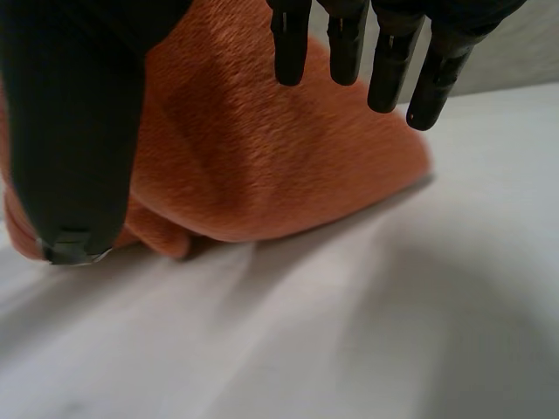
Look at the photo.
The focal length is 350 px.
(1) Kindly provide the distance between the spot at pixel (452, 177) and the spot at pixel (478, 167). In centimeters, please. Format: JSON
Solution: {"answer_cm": 3.3}
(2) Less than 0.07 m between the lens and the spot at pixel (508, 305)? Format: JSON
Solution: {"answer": false}
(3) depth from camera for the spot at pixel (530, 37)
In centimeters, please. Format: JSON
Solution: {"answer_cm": 51.9}
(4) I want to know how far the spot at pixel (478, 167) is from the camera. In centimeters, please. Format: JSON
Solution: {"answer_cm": 31.6}
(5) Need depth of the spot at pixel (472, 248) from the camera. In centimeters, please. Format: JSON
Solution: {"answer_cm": 21.0}
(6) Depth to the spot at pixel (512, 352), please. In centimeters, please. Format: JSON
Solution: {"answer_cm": 14.3}
